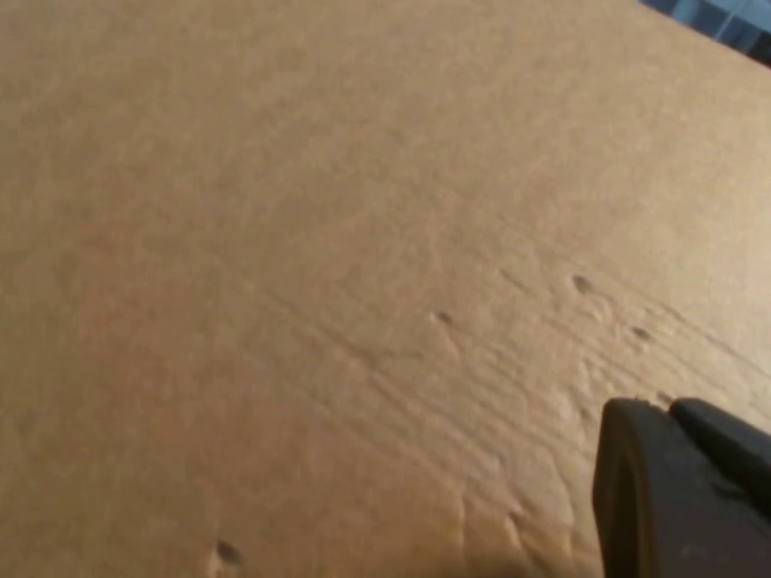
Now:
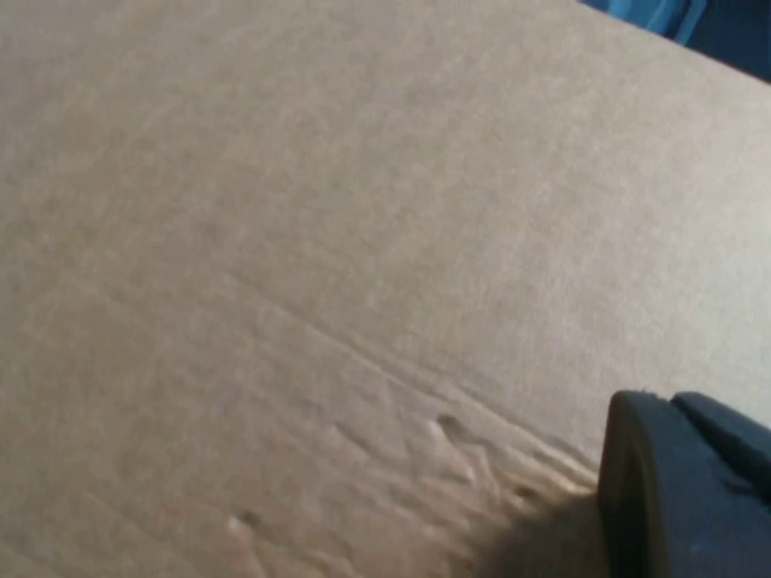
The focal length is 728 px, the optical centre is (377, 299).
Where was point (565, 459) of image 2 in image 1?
hidden
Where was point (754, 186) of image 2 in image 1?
out of view
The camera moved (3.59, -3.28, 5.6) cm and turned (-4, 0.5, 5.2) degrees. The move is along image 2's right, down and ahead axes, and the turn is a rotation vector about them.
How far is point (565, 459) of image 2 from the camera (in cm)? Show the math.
In image 1: hidden, so can't triangulate
Depth ≈ 22.6 cm
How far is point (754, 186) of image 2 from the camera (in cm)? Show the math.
In image 1: out of view, so can't triangulate
Depth ≈ 30.7 cm
